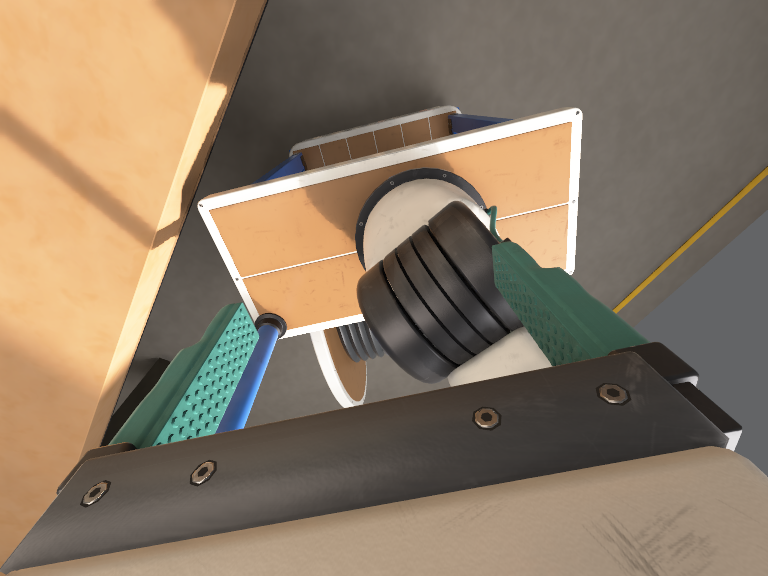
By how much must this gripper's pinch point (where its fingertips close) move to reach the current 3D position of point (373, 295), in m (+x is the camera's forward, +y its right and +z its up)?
(0.138, -0.002, -0.004)

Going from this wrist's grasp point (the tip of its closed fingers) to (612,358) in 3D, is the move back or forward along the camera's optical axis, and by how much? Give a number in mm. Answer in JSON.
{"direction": "back", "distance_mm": 91}

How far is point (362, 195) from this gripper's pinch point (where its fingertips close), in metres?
0.338

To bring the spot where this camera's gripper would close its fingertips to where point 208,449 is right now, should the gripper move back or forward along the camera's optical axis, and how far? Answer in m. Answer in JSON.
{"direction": "back", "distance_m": 0.088}

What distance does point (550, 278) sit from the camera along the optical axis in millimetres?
111

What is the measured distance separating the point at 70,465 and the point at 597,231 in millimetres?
1766

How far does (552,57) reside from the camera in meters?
1.106

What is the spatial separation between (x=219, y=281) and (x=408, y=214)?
1.272 m

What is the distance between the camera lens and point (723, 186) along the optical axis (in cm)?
134.0

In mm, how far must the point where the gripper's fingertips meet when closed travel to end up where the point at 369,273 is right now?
163

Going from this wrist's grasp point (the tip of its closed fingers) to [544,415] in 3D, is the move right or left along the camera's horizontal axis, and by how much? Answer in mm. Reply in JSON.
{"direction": "right", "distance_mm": 33}

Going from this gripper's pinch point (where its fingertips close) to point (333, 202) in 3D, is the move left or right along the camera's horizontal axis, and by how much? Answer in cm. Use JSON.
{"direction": "left", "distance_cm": 6.3}

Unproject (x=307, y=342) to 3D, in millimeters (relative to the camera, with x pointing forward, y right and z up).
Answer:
(1598, -360, -256)

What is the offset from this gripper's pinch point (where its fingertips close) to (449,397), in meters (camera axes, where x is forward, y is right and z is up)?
(-0.090, 0.019, -0.018)

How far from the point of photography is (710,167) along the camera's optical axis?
1.302 metres

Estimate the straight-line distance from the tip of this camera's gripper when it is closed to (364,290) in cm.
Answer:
14.9

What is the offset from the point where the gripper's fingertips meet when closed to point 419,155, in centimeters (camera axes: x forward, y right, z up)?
(29.2, 5.3, 17.5)

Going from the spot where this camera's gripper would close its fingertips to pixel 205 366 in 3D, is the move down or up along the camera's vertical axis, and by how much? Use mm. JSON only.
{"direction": "down", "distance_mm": 24}

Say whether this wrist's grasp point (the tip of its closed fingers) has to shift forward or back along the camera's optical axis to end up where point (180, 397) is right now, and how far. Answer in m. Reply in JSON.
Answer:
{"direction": "back", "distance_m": 0.051}
